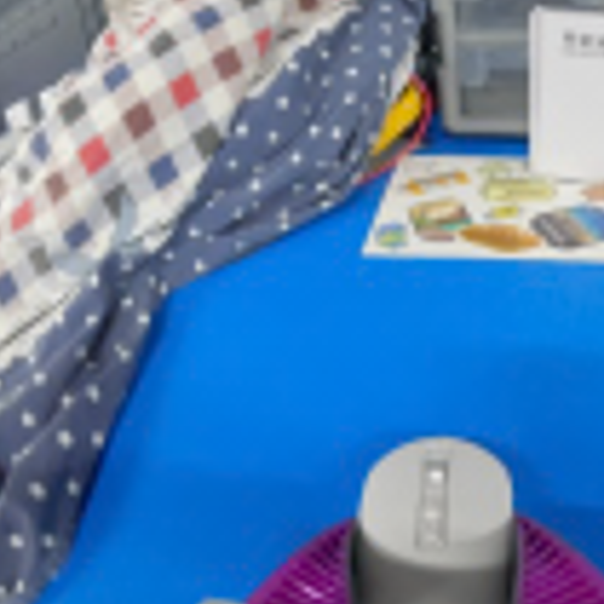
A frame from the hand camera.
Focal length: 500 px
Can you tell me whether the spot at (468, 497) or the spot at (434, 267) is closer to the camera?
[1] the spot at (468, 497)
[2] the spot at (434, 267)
[1]
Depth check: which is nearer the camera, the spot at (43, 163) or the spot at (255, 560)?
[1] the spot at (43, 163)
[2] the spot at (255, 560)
[2]
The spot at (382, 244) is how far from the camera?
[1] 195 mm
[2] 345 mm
[2]
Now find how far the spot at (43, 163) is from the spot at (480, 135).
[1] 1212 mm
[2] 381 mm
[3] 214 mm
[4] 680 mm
[2]
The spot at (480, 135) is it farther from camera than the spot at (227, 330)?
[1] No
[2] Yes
[2]
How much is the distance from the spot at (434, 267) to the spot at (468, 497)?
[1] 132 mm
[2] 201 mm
[2]
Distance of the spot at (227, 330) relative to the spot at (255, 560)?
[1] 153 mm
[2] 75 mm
[1]
